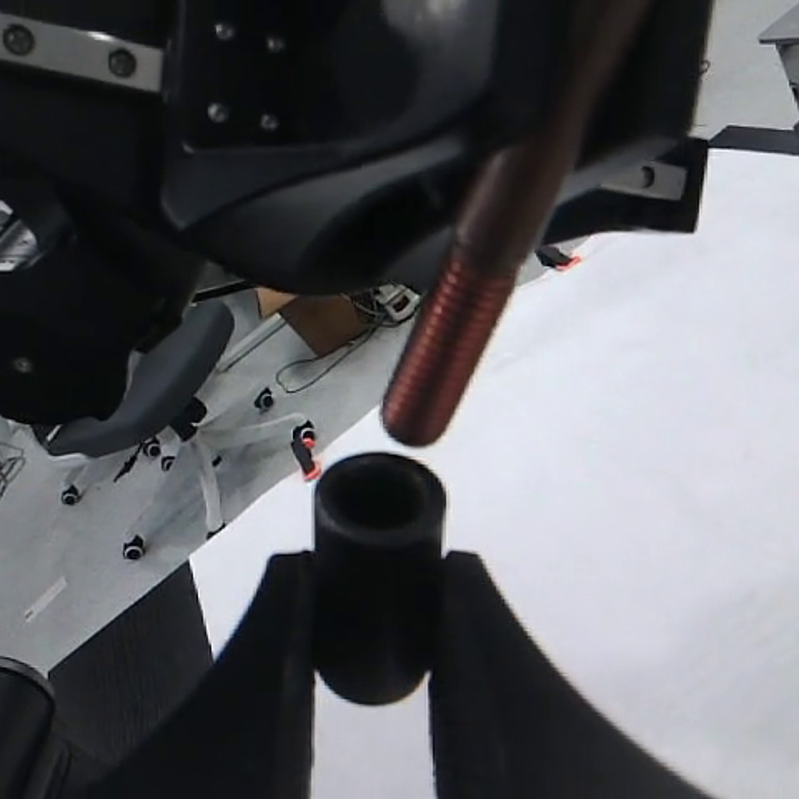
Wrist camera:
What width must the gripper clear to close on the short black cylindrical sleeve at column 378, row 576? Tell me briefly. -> In reality, the short black cylindrical sleeve at column 378, row 576 is 0.6 inches wide.
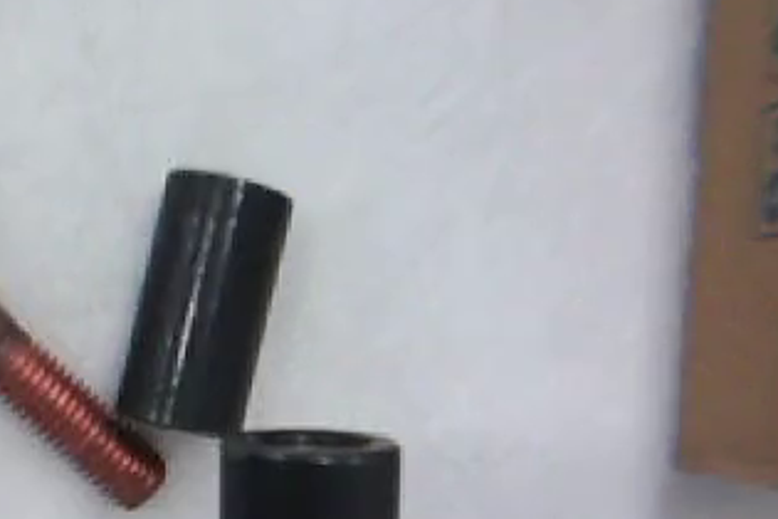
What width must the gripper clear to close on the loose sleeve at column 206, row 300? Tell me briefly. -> In reality, the loose sleeve at column 206, row 300 is 0.7 inches wide.
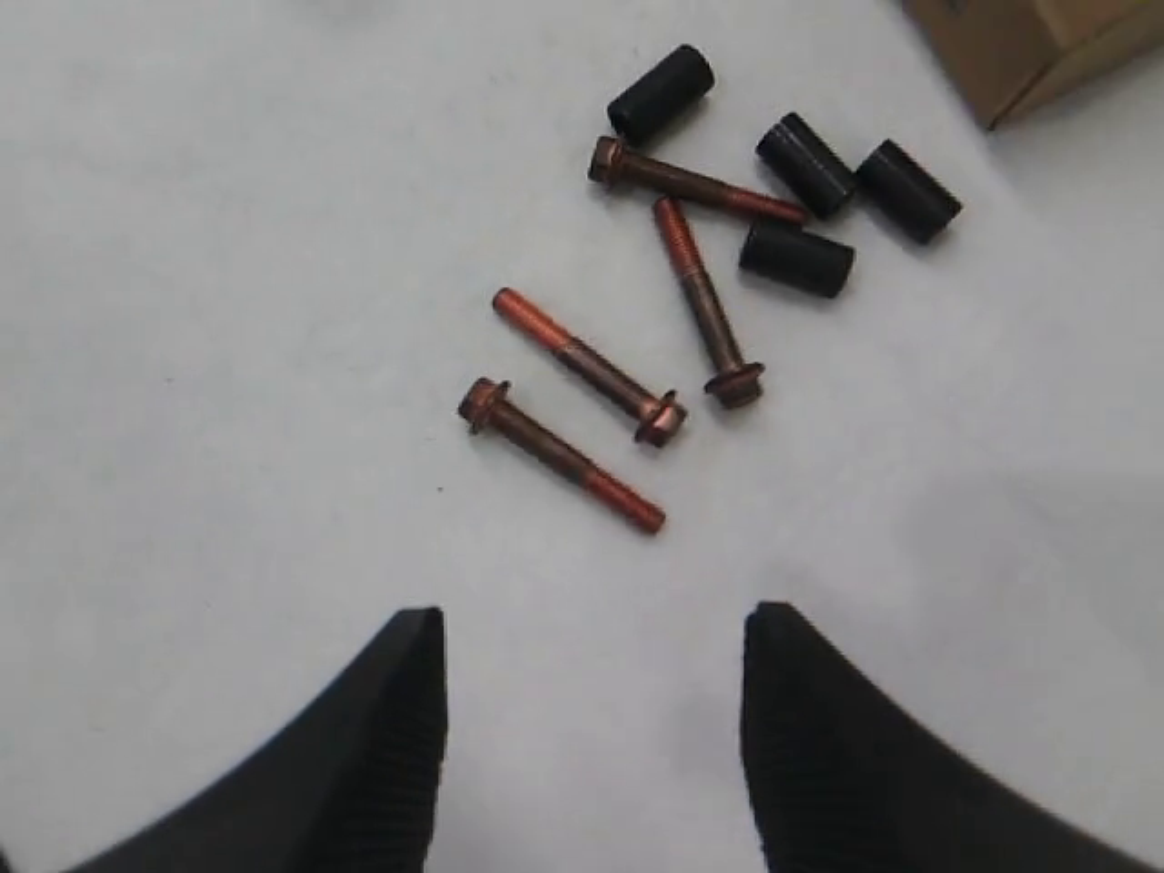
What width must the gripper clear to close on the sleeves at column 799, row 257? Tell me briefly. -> In reality, the sleeves at column 799, row 257 is 0.7 inches wide.
